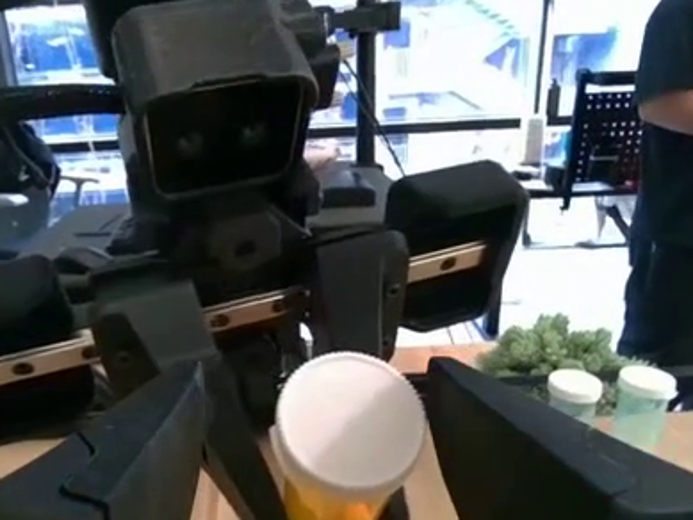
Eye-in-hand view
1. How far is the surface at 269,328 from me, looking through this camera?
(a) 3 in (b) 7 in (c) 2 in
(b)
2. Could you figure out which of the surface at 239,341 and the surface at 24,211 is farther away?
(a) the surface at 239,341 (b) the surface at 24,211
(b)
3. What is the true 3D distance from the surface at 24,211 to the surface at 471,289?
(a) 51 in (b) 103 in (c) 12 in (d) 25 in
(b)
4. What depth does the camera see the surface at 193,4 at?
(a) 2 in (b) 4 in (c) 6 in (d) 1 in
(c)
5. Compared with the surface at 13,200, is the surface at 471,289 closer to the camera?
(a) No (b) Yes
(b)
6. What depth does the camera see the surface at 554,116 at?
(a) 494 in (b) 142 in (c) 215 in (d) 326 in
(b)
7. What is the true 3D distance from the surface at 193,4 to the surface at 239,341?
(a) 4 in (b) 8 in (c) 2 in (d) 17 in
(a)
